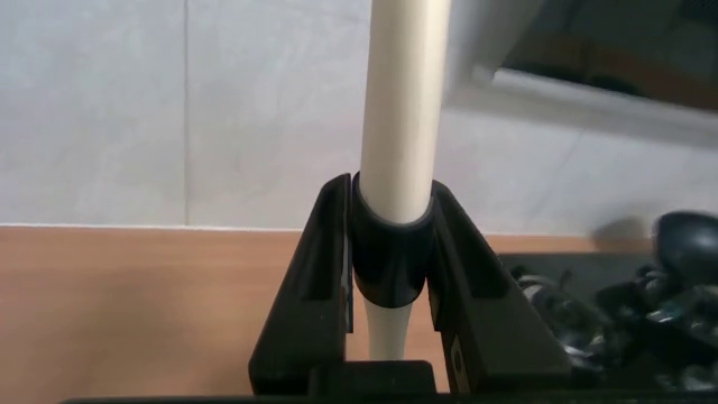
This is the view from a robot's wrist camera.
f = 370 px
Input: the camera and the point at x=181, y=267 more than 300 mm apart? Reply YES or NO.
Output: YES
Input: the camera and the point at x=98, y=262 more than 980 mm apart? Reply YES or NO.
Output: NO
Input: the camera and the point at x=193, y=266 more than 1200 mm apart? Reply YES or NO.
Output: NO
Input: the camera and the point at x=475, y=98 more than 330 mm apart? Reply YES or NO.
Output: YES
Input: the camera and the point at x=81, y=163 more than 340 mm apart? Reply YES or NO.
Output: YES
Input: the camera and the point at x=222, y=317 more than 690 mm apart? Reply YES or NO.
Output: NO
